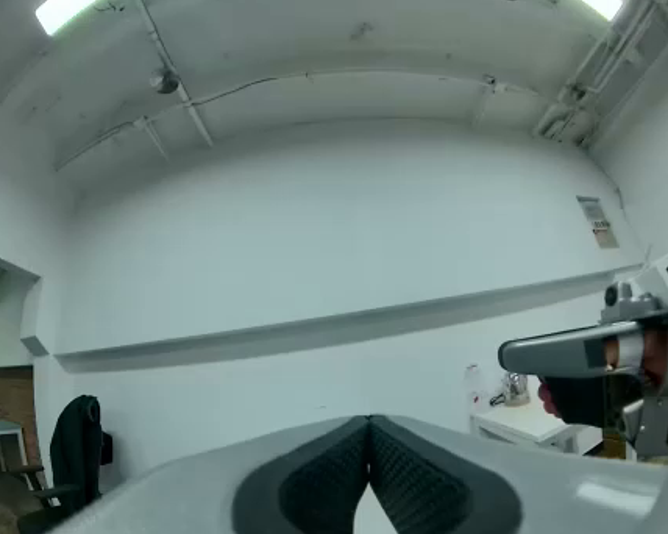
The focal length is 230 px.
Input: Depth of the point at 256,252 from the viewer in centimeters? Leave out the unit.
Output: 149
Input: From where this photo was taken, how far away is the point at 562,252 in centimeters? Leave out the unit.
Output: 130
Input: Which is the more distant of the point at 334,102 and the point at 250,420?
Output: point at 334,102
